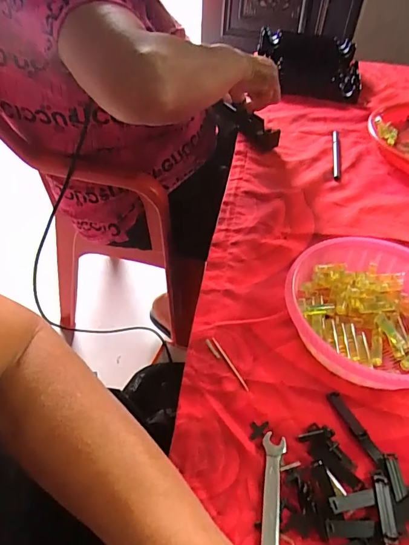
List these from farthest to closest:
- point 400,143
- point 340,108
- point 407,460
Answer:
point 340,108, point 400,143, point 407,460

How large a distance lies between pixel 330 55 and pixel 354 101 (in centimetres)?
19.1

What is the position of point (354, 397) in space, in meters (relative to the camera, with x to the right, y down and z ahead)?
(0.135, 0.113, 0.364)

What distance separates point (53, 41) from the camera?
16.89 inches

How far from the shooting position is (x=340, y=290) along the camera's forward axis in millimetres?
431

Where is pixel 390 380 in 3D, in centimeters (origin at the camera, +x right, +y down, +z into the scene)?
(15.1, 8.7, 32.7)

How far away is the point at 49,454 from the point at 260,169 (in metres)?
0.477

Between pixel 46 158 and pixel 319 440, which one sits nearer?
pixel 319 440

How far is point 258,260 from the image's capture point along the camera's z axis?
18.65 inches

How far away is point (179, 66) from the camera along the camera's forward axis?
0.397m

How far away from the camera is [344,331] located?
403mm

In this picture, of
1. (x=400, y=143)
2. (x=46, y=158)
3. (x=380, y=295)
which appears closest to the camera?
(x=380, y=295)

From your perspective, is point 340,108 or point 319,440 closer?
point 319,440

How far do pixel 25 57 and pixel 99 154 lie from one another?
152mm

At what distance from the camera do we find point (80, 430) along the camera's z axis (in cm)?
25.2

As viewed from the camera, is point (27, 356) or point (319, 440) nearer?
point (27, 356)

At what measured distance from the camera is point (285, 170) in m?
0.603

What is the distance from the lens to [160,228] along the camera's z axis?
674mm

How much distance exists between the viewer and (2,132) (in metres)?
0.573

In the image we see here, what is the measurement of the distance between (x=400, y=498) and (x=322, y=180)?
41.8 cm

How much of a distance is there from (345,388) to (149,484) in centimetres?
20.5

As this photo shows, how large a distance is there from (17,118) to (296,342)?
0.505 m

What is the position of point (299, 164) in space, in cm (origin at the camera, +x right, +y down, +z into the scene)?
(14.5, -16.6, 62.0)
